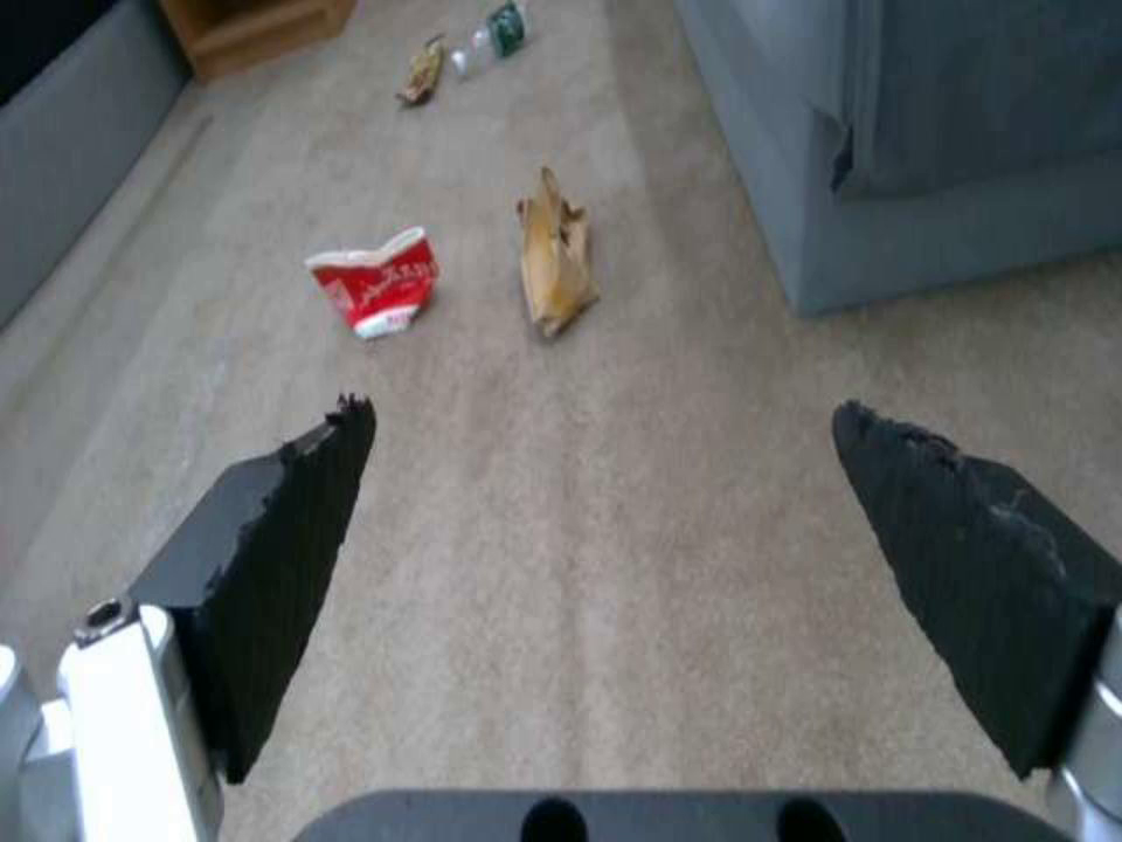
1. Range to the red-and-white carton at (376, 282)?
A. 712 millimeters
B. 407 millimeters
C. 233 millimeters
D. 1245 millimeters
A
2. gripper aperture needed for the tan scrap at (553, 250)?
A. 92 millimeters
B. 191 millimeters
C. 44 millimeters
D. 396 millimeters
A
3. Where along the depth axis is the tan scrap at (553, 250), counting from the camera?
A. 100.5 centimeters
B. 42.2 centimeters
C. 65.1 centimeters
C
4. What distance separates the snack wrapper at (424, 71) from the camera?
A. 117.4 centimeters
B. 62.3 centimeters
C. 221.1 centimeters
A
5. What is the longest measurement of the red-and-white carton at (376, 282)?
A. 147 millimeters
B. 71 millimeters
A
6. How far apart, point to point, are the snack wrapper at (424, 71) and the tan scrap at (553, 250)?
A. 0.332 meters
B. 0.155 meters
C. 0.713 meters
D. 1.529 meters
C
